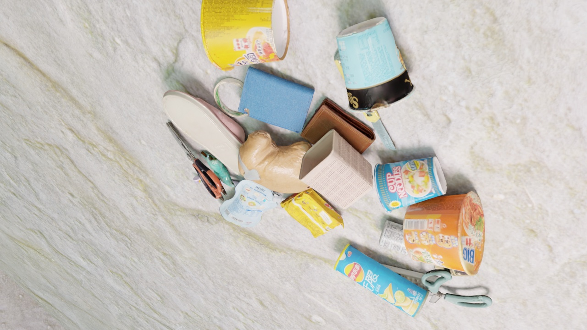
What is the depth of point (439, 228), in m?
0.736
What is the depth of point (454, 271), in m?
0.895
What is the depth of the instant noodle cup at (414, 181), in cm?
77.9
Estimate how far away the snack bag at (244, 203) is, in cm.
102.3
